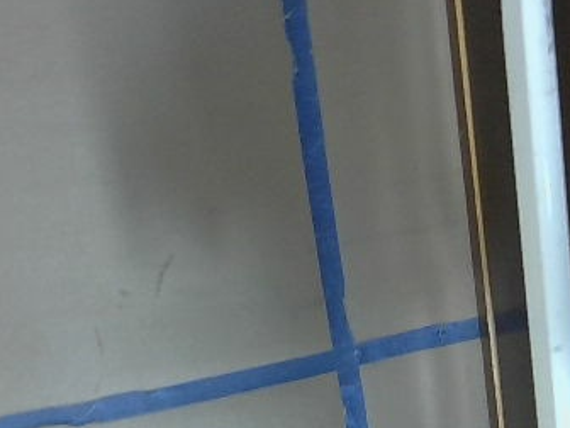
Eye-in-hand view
Input: Judge whether the spot at pixel column 428, row 194 lies more than 50 centimeters away from the camera.
Output: no
Input: How far off is the spot at pixel column 355, row 228 from whoever took this picture? A rough figure will do.
Output: approx. 34 centimeters
Input: I want to know how far the spot at pixel column 447, row 26 is from the camera. A rough figure will do.
Output: approx. 33 centimeters
Input: What's the camera's distance to the spot at pixel column 206, row 282? A rough figure will do.
Output: approx. 33 centimeters
Input: Give me the depth of the spot at pixel column 419, row 289. A rough figure will do.
Output: approx. 34 centimeters
Input: Depth reading at the spot at pixel column 358, row 342? A rough figure will do.
Output: approx. 34 centimeters
Input: Tell me how far into the scene the spot at pixel column 223, row 335 sits, measured from the camera. A rough figure will do.
Output: approx. 33 centimeters
